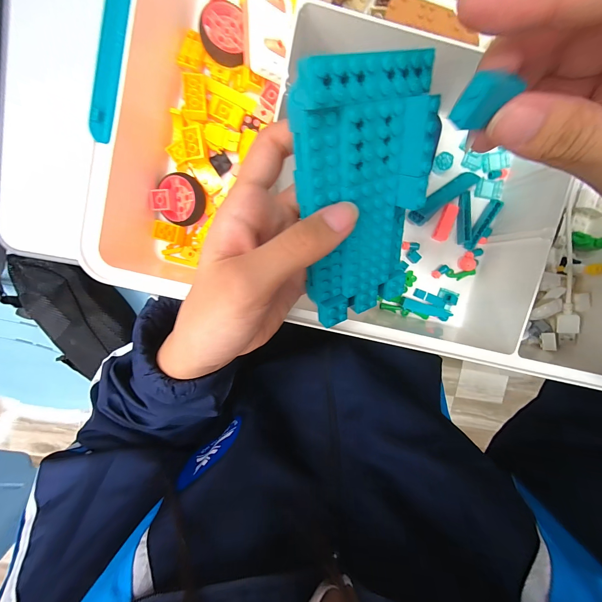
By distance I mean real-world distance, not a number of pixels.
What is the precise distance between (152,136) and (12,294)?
461 millimetres

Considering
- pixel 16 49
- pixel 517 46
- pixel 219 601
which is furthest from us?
pixel 16 49

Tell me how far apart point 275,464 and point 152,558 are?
0.303 ft

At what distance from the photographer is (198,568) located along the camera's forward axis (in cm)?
16.4

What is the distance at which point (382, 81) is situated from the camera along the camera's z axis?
11.7 cm

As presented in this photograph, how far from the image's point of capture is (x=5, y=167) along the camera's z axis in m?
0.248

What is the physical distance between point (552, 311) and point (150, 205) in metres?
0.356

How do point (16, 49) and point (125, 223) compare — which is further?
point (16, 49)

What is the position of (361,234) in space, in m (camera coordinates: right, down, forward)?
(0.032, -0.035, 0.150)

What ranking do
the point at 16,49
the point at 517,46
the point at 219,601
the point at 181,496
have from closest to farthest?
the point at 517,46
the point at 219,601
the point at 181,496
the point at 16,49

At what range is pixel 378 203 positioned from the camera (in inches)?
5.74

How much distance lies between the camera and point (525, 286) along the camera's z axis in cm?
21.2

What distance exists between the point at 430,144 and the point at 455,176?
15.8 cm

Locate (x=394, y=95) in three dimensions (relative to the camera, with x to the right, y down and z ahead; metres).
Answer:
(0.040, -0.088, 0.122)

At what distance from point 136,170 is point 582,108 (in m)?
0.245

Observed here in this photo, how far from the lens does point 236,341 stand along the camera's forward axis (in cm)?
13.2

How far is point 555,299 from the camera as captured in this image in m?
0.247

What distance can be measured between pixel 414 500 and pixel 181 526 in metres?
0.154

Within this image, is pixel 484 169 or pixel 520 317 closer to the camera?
pixel 520 317

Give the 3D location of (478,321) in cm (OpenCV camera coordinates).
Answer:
(15.8, 1.8, 25.2)

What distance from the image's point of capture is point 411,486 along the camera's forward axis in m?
0.198

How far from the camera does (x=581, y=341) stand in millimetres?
252

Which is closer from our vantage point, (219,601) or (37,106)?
(219,601)
